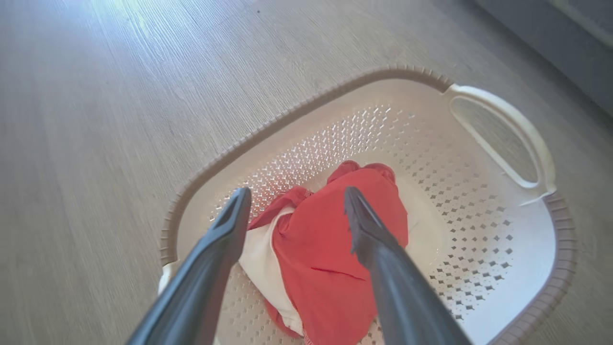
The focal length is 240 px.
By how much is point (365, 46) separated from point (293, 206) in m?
0.320

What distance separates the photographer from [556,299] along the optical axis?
0.149 m

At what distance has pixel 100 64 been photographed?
18.73 inches

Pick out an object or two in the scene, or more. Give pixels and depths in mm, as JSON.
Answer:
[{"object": "bright red soft clothing", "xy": [331, 249], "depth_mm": 250}]

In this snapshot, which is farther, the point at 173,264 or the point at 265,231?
the point at 265,231

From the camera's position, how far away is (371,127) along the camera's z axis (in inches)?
10.83

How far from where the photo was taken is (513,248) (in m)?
0.201

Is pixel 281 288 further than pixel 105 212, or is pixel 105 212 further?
pixel 105 212

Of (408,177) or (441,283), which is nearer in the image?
(441,283)

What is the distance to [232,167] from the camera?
216mm

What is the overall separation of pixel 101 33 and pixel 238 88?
38.7 cm

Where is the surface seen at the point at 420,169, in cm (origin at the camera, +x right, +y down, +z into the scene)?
(14.8, 0.5, 30.2)

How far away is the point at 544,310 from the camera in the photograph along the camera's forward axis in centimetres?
14.9

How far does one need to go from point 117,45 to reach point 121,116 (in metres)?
0.187

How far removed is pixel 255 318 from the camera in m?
0.243

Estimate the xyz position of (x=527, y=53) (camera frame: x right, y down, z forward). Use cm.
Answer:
(38.1, -19.2, 38.3)

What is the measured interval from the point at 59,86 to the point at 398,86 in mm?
664

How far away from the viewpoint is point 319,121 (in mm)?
236
